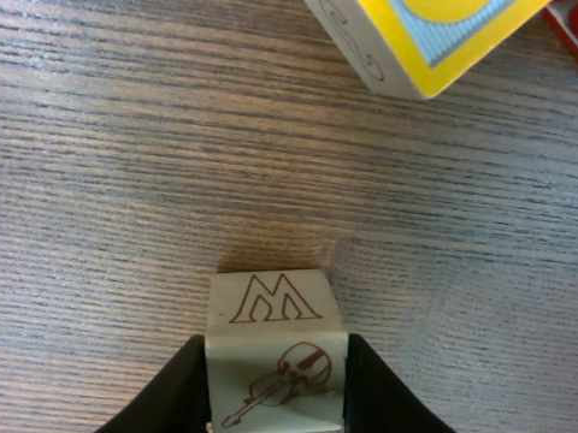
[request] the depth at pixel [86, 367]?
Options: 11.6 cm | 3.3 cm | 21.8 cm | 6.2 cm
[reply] 11.6 cm
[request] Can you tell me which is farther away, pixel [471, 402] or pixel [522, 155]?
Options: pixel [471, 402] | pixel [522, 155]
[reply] pixel [471, 402]
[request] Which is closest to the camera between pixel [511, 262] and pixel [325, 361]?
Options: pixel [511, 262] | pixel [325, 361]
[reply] pixel [325, 361]
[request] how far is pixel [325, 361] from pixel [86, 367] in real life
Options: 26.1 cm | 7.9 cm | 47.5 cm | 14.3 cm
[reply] 7.9 cm
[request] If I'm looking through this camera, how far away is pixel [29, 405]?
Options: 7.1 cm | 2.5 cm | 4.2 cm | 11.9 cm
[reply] 11.9 cm
